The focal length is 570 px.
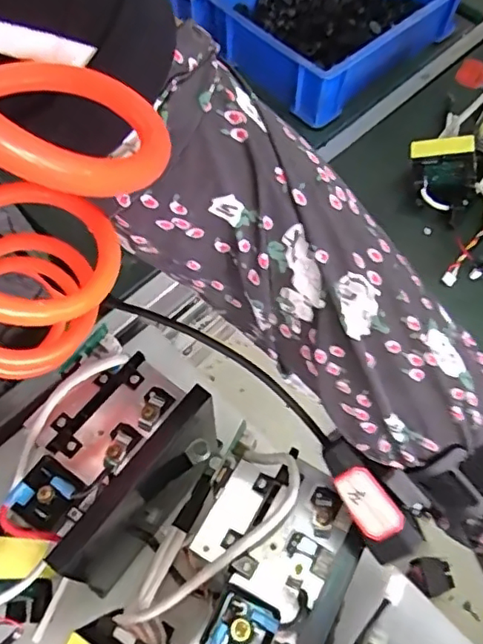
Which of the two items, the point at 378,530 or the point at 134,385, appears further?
the point at 134,385

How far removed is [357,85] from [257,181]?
591 millimetres

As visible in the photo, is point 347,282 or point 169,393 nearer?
point 347,282

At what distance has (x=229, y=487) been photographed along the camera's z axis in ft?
1.77

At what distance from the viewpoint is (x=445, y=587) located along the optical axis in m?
0.53

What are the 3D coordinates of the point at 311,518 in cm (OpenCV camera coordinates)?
(4.4, 12.0, 36.9)

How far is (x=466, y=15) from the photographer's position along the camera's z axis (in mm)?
823

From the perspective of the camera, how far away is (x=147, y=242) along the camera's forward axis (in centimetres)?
23.5

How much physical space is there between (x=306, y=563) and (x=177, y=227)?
9.14 inches

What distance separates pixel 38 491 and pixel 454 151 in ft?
1.61

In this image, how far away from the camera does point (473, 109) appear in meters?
0.61

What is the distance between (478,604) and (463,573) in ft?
0.09

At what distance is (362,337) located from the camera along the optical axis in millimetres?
248

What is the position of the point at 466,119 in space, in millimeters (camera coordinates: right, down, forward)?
(252, -228, 611)

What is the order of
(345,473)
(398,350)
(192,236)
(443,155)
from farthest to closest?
(443,155) > (345,473) > (398,350) > (192,236)

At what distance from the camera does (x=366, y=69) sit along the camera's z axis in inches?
27.72

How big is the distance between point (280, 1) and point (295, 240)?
0.65 metres

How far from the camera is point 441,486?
0.916ft

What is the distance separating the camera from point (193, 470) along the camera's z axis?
0.48 m

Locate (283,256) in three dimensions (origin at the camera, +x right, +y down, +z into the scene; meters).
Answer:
(0.018, -0.028, 0.238)

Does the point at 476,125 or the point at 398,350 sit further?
the point at 476,125

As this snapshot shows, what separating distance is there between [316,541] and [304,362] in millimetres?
148

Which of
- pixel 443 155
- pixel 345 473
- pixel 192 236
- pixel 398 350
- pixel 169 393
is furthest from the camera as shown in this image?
pixel 443 155
